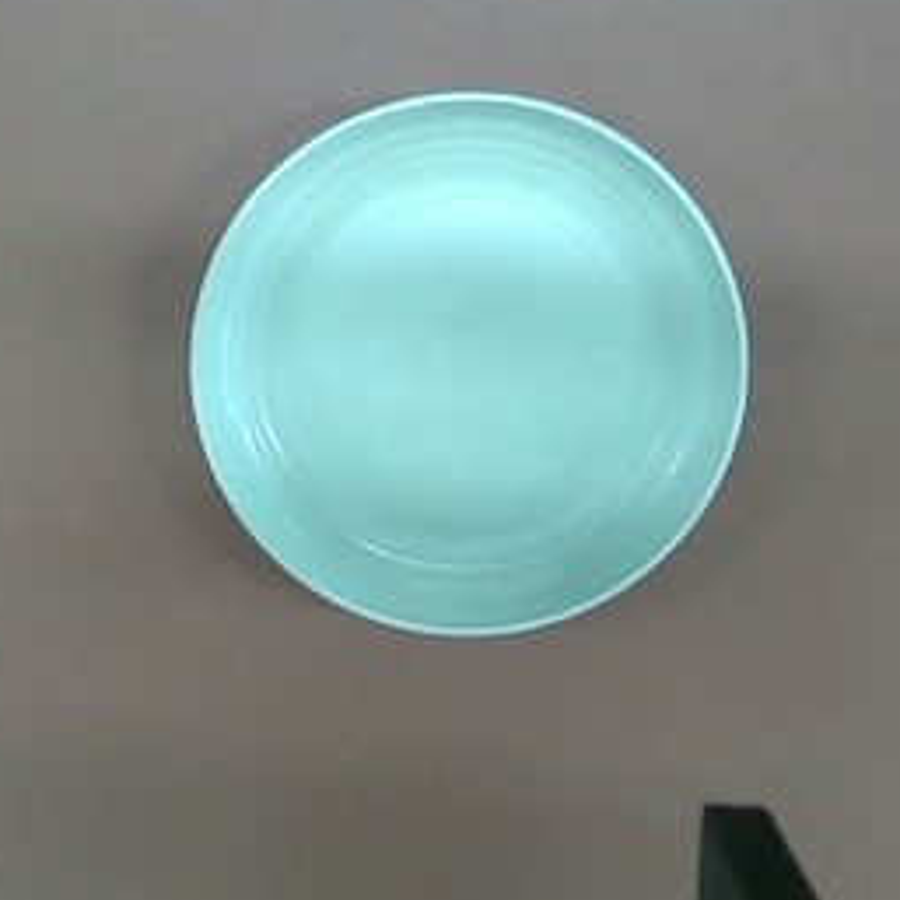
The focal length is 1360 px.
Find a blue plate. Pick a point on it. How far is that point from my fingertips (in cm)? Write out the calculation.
Where the fingertips would meet: pixel (315, 838), depth: about 16.4 cm
Blue plate: pixel (471, 323), depth: about 49.7 cm
Ahead = object depth - fingertip depth = 49.7 - 16.4 = 33.3 cm
Right of the fingertips: about 3.5 cm
Down from the fingertips: about -6.8 cm
Distance = sqrt(ahead^2 + right^2 + down^2) = sqrt(33.3^2 + 3.5^2 + (-6.8)^2) = 34.2 cm
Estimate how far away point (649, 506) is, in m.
0.50
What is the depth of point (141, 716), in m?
0.54
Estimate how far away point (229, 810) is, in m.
0.54
